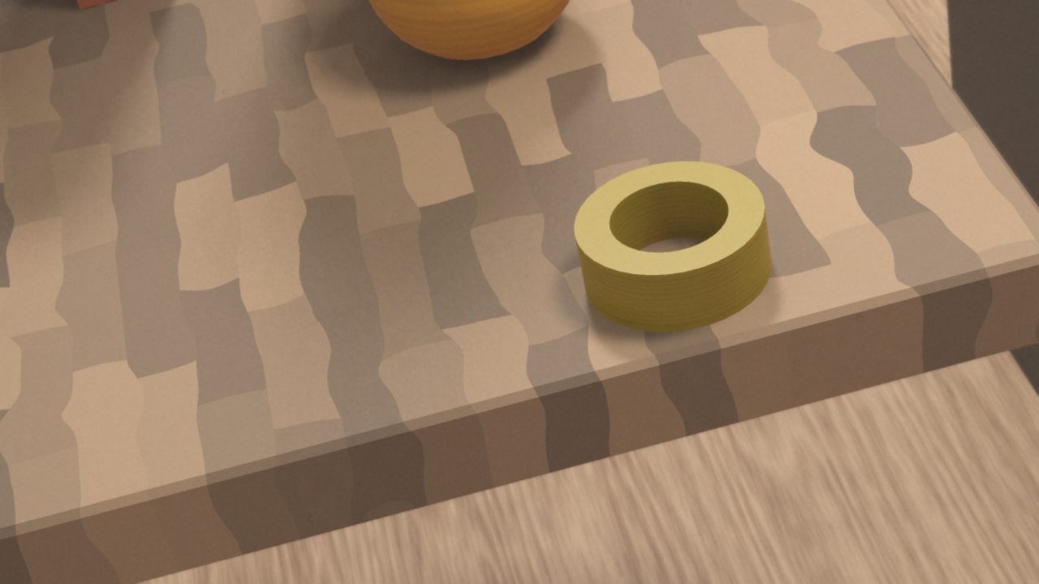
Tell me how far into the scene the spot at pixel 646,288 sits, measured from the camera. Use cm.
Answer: 56.8 cm.
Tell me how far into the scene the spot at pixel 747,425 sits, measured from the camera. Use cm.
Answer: 166.3 cm.
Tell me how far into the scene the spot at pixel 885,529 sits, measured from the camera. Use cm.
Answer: 155.1 cm.
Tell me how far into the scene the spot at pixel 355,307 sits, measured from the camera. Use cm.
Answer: 60.8 cm.
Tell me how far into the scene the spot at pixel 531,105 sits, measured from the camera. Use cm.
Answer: 67.5 cm.
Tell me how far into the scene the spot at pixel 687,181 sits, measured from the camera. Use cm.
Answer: 59.5 cm.
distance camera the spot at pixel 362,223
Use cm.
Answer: 64.0 cm.
